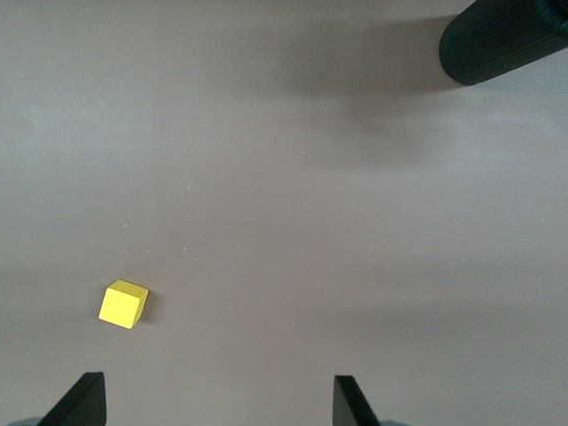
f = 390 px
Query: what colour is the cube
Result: Bright yellow
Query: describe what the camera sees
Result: A small yellow cube sits on a plain greyish surface, with part of a dark, rounded, textured object at the top right and two dark gripper fingers at the bottom edge.
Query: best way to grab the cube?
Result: Line the jaws up with two opposite side faces and close gently so it doesn't twist or slide.
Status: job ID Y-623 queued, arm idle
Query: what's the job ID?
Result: The job ID is Y-623.
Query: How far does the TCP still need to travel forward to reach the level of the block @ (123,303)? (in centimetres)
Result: ~38.5 cm.
